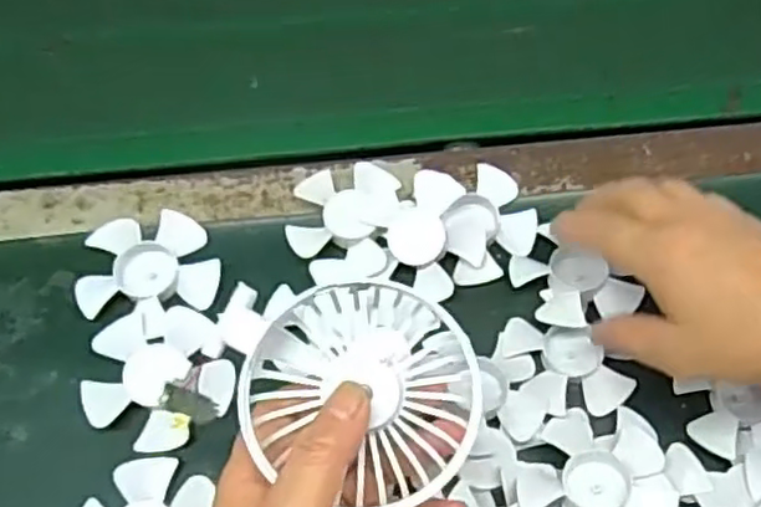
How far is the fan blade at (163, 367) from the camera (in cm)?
41.5
